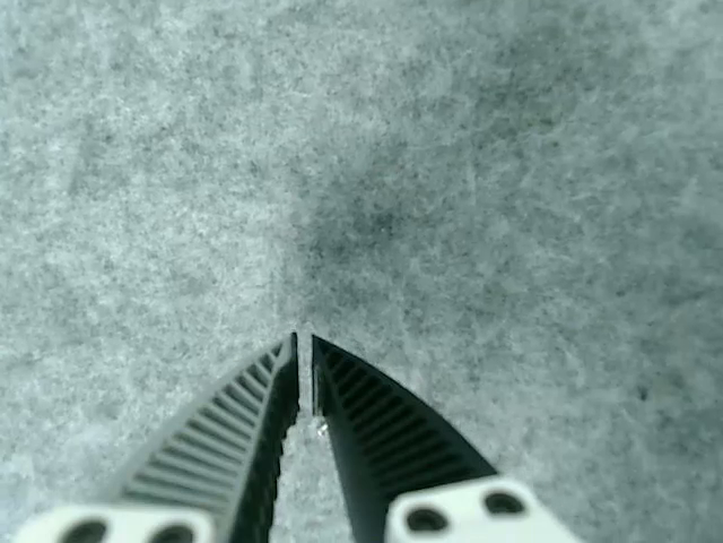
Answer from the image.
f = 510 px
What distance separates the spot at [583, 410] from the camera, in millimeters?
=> I'd estimate 136 mm.
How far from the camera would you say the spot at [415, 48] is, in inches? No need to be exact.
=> Around 5 in.
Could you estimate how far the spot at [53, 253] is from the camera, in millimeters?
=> Looks like 135 mm.
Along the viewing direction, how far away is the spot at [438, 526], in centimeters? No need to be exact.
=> Depth: 7 cm.
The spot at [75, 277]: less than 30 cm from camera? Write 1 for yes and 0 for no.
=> 1
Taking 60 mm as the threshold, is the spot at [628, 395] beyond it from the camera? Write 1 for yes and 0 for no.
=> 1
